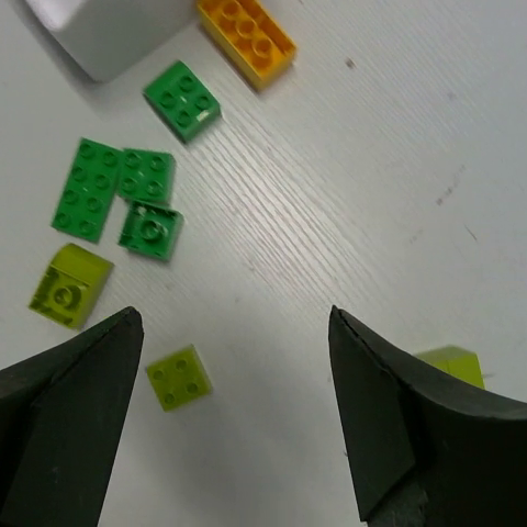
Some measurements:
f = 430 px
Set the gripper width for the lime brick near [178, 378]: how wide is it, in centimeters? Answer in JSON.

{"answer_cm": 3.3}

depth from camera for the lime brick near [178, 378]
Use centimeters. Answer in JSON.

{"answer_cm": 27.3}

